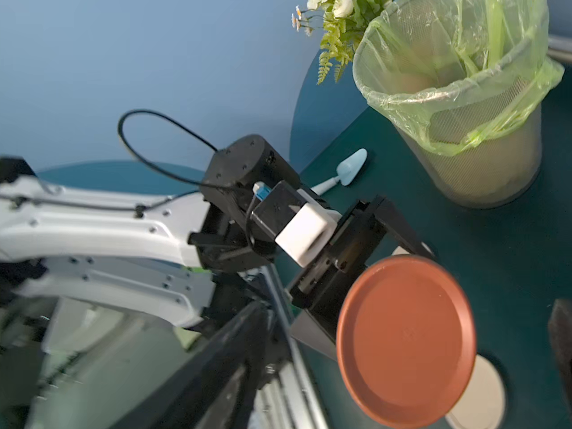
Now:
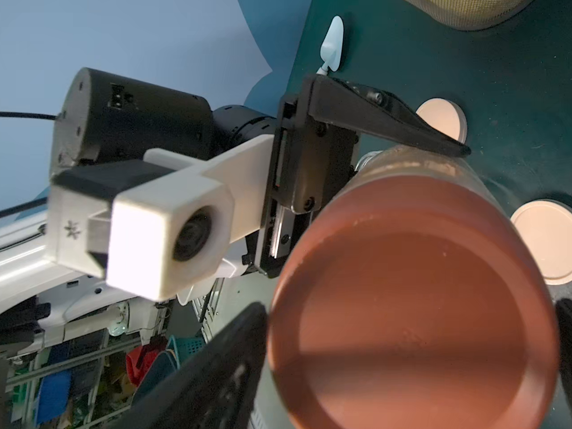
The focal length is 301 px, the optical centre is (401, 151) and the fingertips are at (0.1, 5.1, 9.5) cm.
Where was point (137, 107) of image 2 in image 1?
[275, 166]
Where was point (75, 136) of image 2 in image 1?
[239, 169]
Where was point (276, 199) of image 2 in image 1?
[325, 252]
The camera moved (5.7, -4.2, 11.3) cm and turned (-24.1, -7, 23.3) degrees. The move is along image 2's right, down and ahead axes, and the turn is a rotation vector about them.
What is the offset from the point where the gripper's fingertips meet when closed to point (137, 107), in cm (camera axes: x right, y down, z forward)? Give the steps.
In image 1: (275, 166)
Lens distortion: small
Corrected for the turn = (275, 166) rotated by (24.1, 7, -23.3) degrees = (303, 83)
Shift in x = 303 − 137 = 166 px
Pixels from centre = 303 − 401 = -98 px
Depth = (focal length × move right − pixels from centre × move ahead) ÷ shift = (301 × 5.7 − (-98) × 11.3) ÷ 166 = (1715.7 − (-1107.4)) ÷ 166 = 2823.1 ÷ 166 = 17.0 cm
Right of the camera ≈ -15.0 cm
Down from the camera ≈ -2.3 cm
Offset = (right, down, depth) − fingertips = (-15.0, -2.3, 17.0) − (0.1, 5.1, 9.5) = (-15.1, -7.4, 7.5) cm
Is that point where the fingertips would close? no
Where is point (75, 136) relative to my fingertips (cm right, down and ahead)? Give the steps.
In image 1: (239, 169)
Lens distortion: small
Corrected for the turn = (239, 169) rotated by (24.1, 7, -23.3) degrees = (275, 99)
Shift in x = 275 − 75 = 200 px
Pixels from centre = 275 − 401 = -126 px
Depth = (focal length × move right − pixels from centre × move ahead) ÷ shift = (301 × 5.7 − (-126) × 11.3) ÷ 200 = (1715.7 − (-1423.8)) ÷ 200 = 3139.5 ÷ 200 = 15.7 cm
Right of the camera = (x − centre x) × depth ÷ focal length = (75 − 401) × 15.7 ÷ 301 = -17.0 cm
Down from the camera = (y − centre y) × depth ÷ focal length = (136 − 151) × 15.7 ÷ 301 = -0.8 cm
Offset = (right, down, depth) − fingertips = (-17.0, -0.8, 15.7) − (0.1, 5.1, 9.5) = (-17.1, -5.9, 6.2) cm
Is that point where the fingertips would close? no
